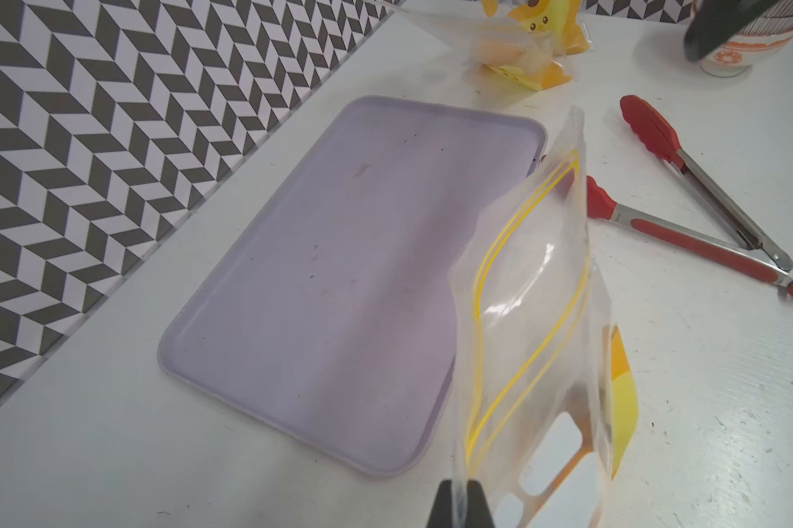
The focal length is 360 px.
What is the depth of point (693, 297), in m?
0.30
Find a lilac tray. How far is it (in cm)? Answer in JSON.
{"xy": [312, 334], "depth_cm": 32.5}
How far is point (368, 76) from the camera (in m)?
0.54
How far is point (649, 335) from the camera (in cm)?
28.7
